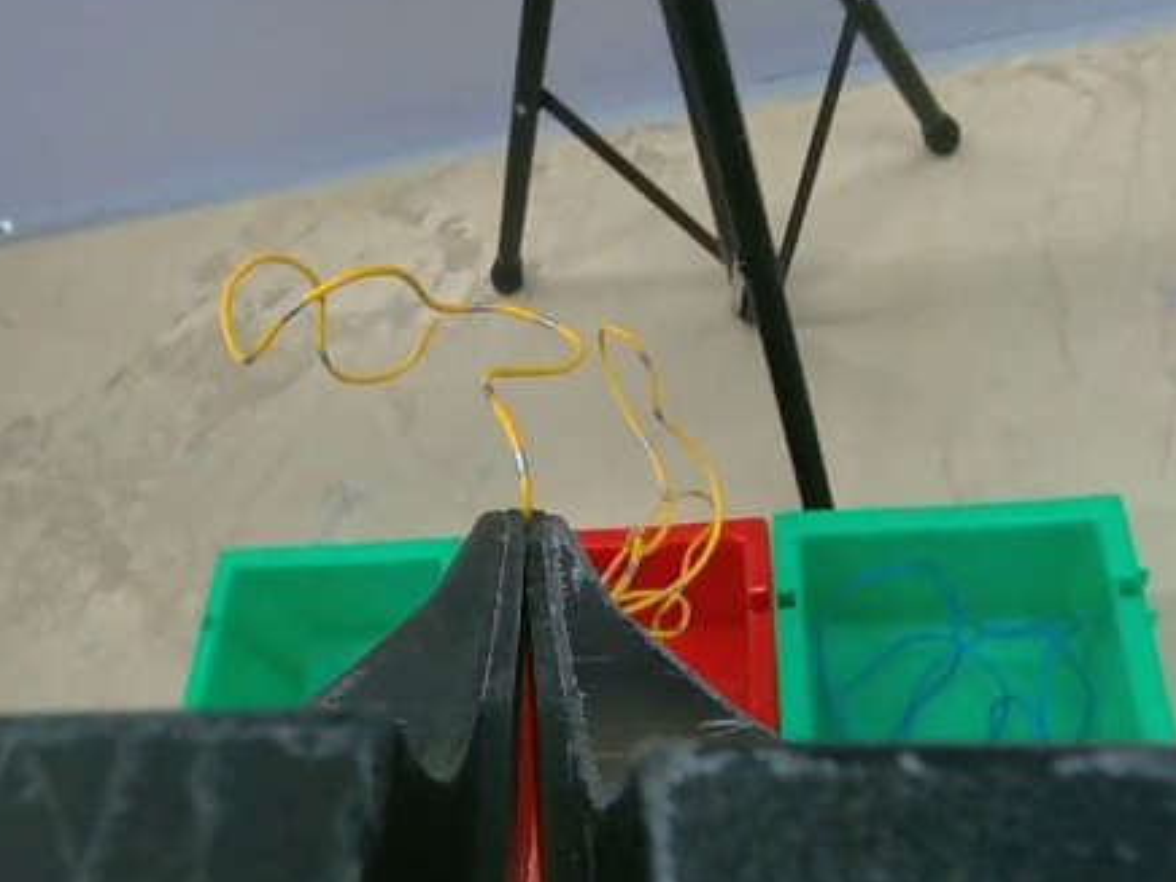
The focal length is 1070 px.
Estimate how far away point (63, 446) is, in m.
0.653
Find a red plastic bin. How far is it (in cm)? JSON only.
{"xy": [726, 643], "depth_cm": 45.4}
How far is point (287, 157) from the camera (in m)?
0.730
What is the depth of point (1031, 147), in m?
0.549
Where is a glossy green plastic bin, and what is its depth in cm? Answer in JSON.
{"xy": [883, 594], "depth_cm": 41.8}
